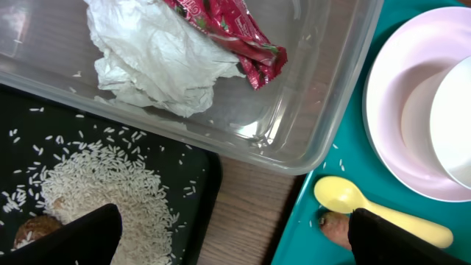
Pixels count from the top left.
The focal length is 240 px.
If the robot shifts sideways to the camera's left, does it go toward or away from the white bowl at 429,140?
away from

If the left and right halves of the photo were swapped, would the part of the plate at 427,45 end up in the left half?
yes

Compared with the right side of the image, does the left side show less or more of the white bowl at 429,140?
less

